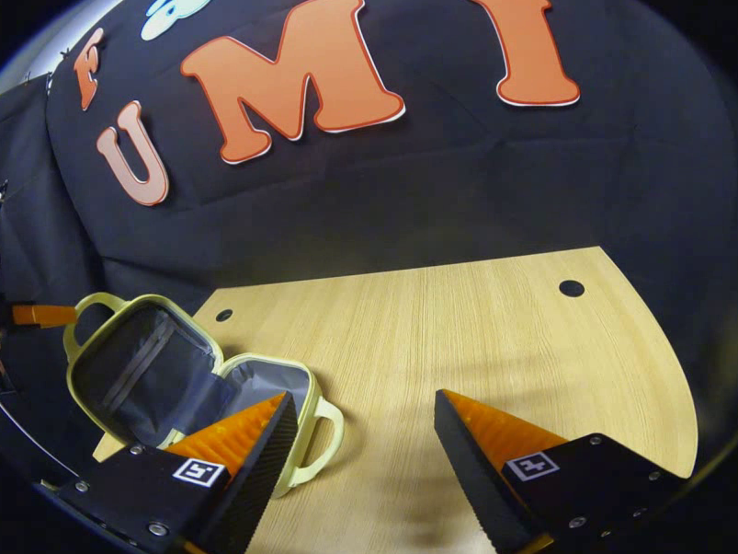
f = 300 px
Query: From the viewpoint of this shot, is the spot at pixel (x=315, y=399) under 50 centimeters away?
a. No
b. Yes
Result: b. Yes
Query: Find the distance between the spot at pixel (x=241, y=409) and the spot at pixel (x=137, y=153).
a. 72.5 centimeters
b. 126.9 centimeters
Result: a. 72.5 centimeters
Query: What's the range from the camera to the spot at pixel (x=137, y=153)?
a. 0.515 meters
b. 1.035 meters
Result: a. 0.515 meters
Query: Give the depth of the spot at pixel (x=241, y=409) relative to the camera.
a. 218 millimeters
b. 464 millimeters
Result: b. 464 millimeters
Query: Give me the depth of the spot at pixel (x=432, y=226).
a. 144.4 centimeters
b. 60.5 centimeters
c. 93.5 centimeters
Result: b. 60.5 centimeters
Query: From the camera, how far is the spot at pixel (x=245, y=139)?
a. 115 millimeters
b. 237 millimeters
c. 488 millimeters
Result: c. 488 millimeters
